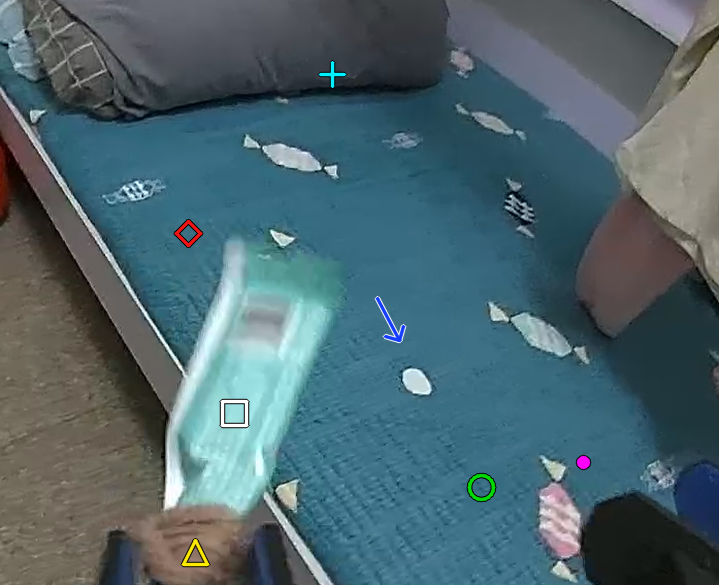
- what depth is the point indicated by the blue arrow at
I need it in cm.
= 83.7
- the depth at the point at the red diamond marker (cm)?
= 86.9
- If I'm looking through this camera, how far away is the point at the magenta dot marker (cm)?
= 78.8
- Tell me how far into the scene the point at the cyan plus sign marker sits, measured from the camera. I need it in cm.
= 120.8
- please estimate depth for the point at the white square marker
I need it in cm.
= 12.8
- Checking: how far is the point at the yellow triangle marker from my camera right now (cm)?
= 10.2
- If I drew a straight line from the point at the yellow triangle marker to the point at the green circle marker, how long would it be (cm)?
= 66.0
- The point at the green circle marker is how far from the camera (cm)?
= 71.3
